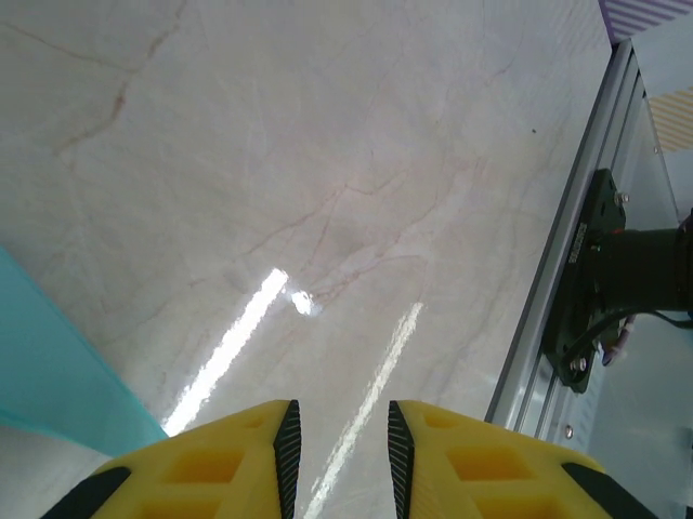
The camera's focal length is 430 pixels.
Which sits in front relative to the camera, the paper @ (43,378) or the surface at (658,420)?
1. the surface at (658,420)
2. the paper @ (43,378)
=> 2.
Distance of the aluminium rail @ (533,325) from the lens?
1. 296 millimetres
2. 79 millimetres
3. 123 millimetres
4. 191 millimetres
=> 1.
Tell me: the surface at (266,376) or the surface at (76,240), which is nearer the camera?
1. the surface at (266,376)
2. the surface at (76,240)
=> 2.
